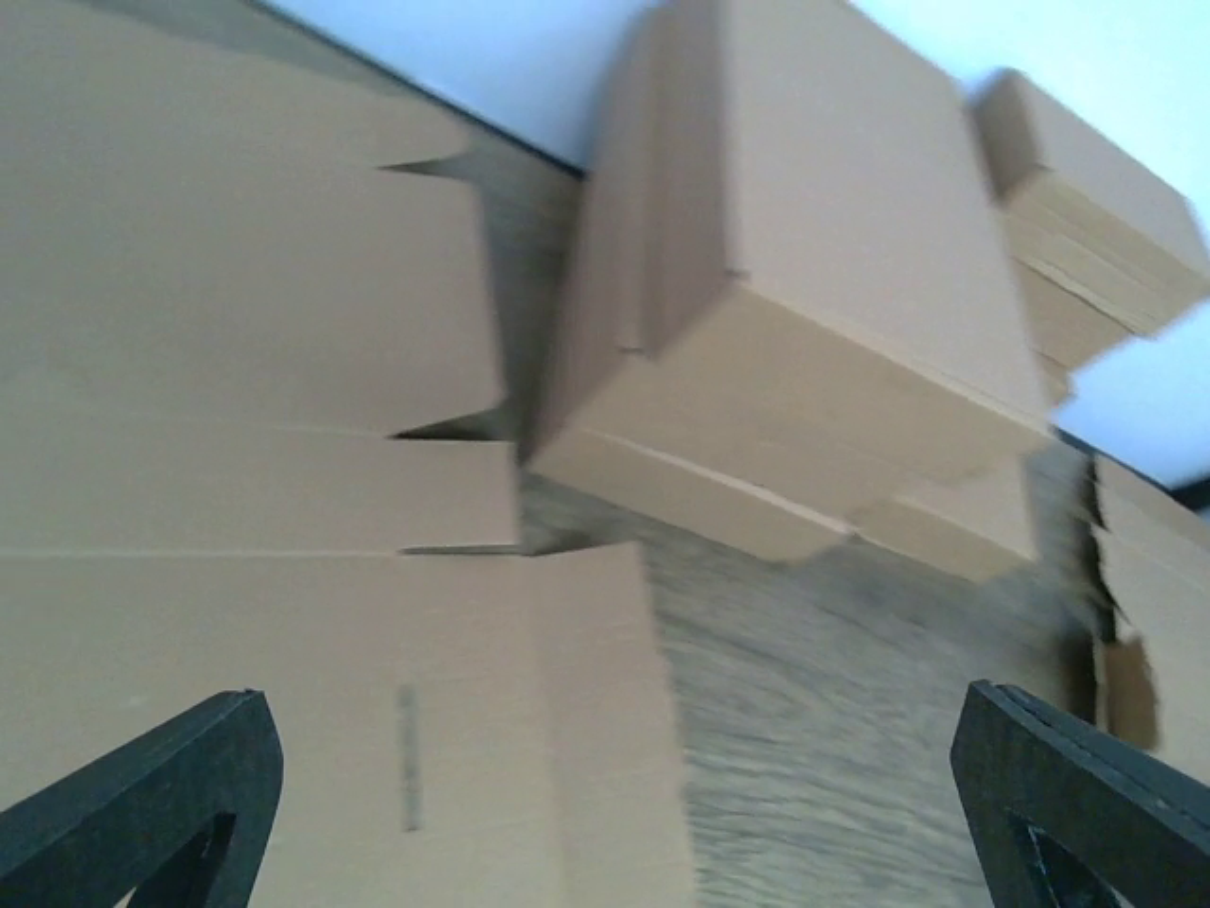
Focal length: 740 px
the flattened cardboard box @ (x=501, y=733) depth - 34 cm
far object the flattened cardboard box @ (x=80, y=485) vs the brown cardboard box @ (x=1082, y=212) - The brown cardboard box
